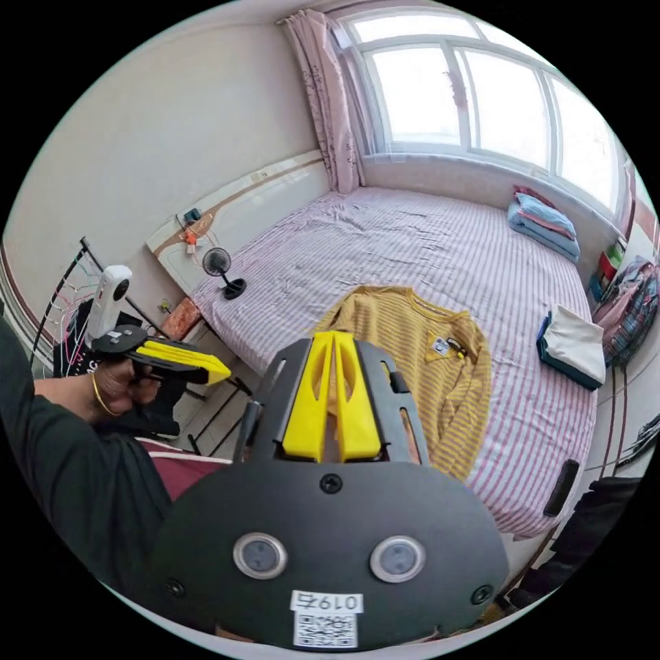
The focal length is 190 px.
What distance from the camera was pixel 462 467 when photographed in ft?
1.12

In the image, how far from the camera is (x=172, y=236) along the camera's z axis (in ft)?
3.03

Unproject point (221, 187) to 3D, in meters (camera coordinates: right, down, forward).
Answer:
(-0.820, -1.096, 1.055)

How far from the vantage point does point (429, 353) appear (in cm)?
56.4

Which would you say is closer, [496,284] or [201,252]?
[496,284]

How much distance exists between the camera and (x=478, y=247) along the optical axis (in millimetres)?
798

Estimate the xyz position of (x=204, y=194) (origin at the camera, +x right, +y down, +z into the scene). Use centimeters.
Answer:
(-91.5, -100.2, 99.3)

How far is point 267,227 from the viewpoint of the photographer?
1432 millimetres

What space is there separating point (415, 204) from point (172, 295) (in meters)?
1.99

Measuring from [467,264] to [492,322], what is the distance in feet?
1.14

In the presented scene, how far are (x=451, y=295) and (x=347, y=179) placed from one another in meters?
1.67

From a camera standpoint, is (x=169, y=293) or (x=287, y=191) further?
(x=287, y=191)

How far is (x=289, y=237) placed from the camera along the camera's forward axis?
4.252ft

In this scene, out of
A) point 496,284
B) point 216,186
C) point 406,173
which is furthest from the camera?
point 406,173

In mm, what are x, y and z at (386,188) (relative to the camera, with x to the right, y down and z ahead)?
(561, -1474, 1578)

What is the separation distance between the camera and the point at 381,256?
92.6 cm

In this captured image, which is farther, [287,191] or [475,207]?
[287,191]

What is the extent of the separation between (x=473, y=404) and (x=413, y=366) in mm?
211

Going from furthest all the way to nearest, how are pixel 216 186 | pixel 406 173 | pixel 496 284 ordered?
pixel 406 173 > pixel 216 186 > pixel 496 284

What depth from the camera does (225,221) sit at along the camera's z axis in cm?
114.9

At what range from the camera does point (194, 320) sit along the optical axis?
3.283 ft

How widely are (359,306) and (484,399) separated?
528mm

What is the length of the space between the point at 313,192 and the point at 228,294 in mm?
1354
